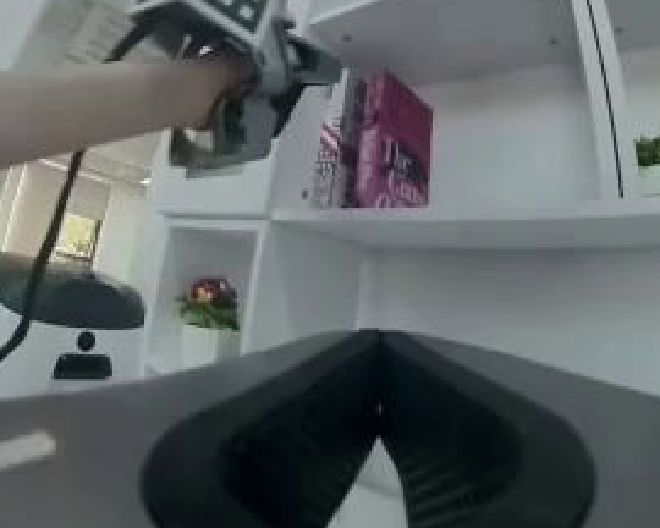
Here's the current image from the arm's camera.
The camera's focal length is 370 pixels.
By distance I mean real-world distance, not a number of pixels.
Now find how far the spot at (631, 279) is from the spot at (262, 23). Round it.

Close to 54 cm.

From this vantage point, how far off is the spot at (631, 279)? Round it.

Around 42 cm.

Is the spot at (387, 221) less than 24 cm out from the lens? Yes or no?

No

